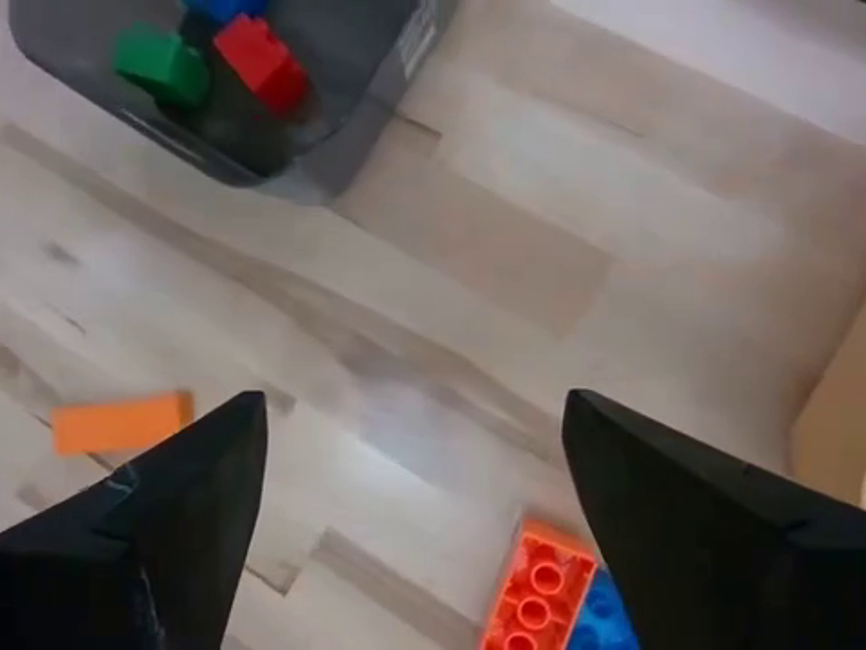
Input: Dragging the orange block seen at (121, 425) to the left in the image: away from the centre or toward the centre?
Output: Away from the centre.
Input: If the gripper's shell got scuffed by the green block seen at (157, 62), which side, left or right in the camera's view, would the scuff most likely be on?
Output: Left.
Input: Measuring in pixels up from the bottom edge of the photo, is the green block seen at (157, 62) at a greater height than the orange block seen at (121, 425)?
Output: Yes.
